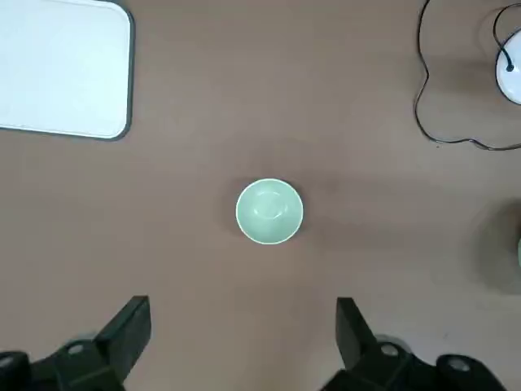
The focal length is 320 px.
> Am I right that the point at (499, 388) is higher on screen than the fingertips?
No.
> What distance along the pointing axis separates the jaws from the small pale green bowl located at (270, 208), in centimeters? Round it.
That'd be 45 cm.
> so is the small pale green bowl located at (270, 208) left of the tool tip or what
No.
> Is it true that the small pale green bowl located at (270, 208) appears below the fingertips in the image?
No.
